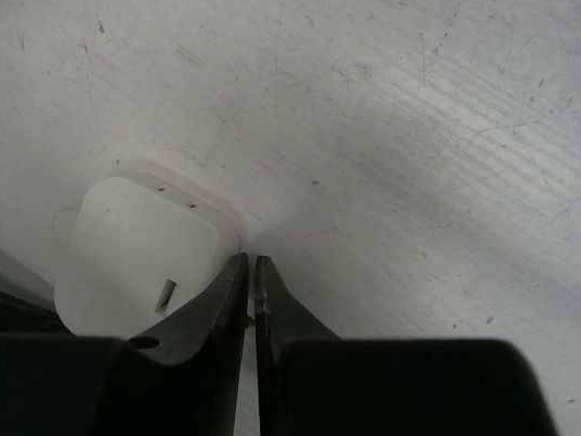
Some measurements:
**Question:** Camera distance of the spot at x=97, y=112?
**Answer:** approximately 15.8 cm

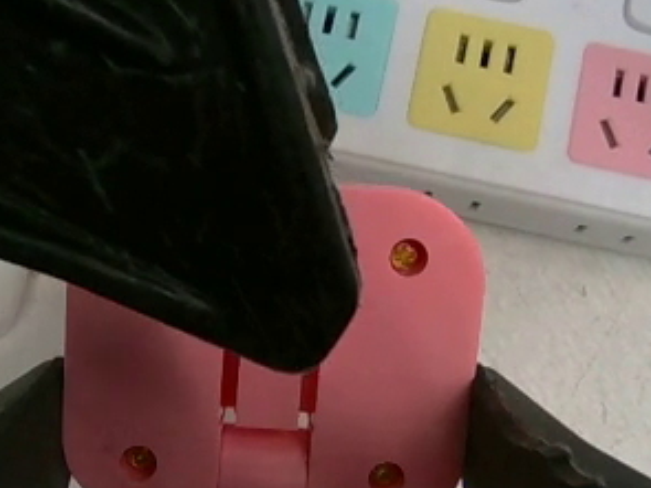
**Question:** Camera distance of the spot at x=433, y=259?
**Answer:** approximately 13.3 cm

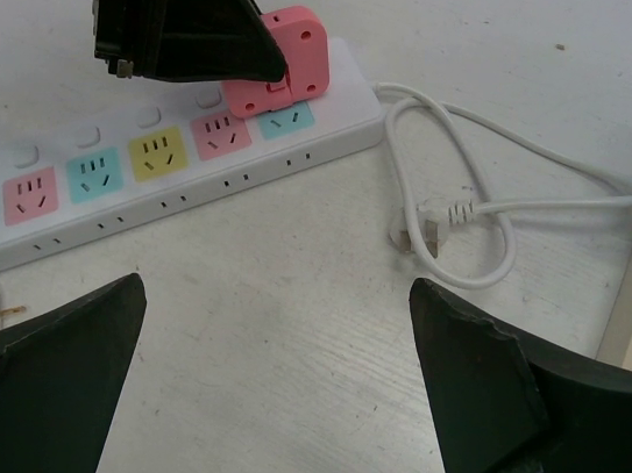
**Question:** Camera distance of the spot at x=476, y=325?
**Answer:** approximately 10.3 cm

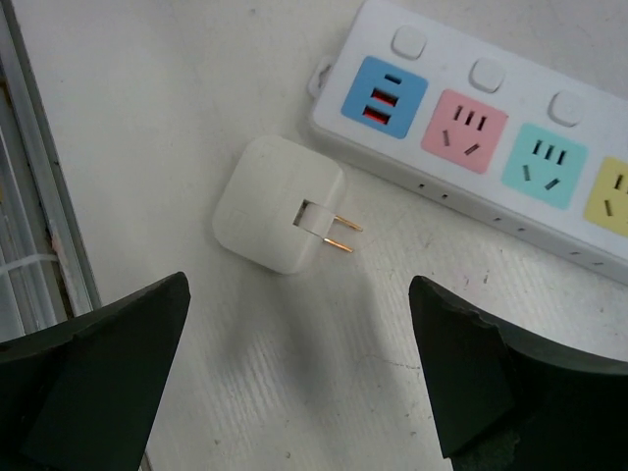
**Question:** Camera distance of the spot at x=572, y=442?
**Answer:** approximately 6.0 cm

